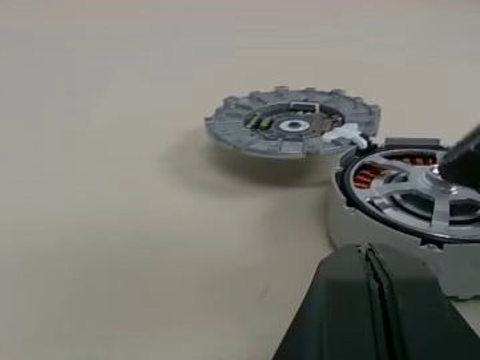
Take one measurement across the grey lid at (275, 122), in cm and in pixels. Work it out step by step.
Actual size ≈ 8.8 cm
Endpoints: (205, 122), (378, 122)
Size in the image = 378 − 205 = 173 px
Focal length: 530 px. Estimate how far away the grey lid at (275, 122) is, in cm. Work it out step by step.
Depth = focal length × actual size / size in the image = 530 × 8.8 / 173 = 27.0 cm
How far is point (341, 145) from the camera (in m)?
0.240
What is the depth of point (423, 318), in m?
0.071
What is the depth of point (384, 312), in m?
0.073
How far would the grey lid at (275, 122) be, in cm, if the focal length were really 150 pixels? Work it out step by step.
Depth = focal length × actual size / size in the image = 150 × 8.8 / 173 = 7.6 cm
